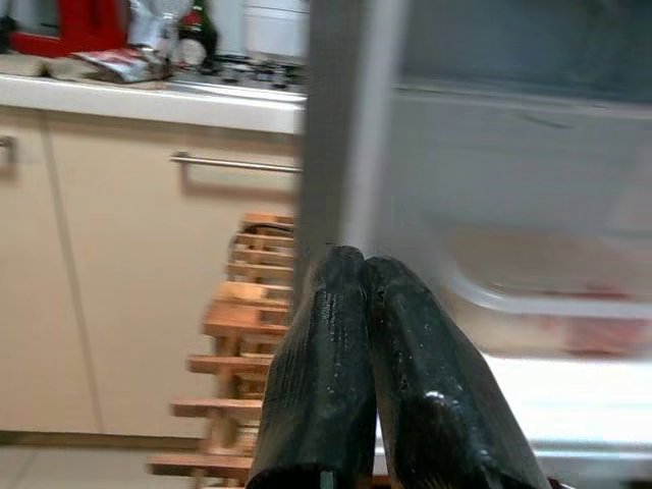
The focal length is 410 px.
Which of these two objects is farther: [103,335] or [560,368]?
[103,335]

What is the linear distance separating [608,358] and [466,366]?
0.334m

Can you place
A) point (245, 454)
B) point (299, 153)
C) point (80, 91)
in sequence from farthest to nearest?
point (80, 91)
point (245, 454)
point (299, 153)

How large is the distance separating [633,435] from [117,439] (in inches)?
37.25

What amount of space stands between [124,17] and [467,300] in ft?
3.055

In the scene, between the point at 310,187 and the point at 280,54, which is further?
the point at 280,54

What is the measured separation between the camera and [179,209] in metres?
0.636

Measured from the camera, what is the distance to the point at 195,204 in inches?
24.85

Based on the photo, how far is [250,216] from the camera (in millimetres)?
624

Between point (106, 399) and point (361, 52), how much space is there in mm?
877

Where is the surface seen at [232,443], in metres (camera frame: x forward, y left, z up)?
(0.301, 0.068, -0.150)

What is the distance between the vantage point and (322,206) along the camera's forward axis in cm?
19.3

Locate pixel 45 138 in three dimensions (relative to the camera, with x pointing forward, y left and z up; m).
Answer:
(0.590, 0.402, 0.146)

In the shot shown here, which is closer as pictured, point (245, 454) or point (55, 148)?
point (245, 454)

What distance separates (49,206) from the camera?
0.635 m

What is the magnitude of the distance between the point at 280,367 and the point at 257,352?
345 mm

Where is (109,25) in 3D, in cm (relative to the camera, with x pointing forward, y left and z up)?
(84.2, 44.2, 43.7)

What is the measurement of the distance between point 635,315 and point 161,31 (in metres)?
0.781

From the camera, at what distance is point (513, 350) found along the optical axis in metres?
0.312

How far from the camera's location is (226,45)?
3.126 ft

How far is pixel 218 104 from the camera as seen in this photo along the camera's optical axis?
568 mm

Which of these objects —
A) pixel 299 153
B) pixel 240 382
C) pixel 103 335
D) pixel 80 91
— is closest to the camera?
pixel 299 153

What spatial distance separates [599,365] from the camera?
0.317 metres
